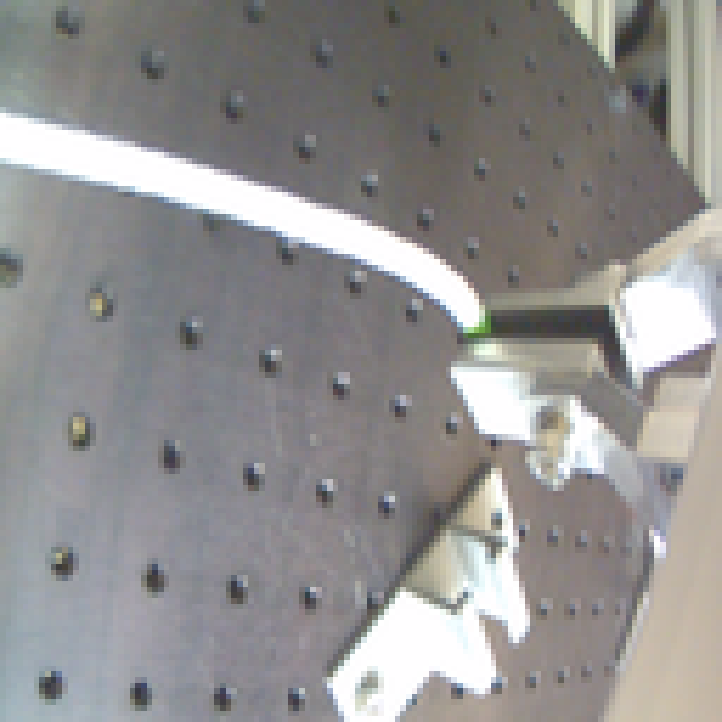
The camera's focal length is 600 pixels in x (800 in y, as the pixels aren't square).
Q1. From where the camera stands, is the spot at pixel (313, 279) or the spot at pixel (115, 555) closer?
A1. spot at pixel (115, 555)

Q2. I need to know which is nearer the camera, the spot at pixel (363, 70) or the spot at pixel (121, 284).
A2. spot at pixel (121, 284)

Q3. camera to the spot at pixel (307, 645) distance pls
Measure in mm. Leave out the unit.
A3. 172

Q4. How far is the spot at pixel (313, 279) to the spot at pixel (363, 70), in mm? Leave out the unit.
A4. 55

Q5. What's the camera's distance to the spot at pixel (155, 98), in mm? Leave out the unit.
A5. 144

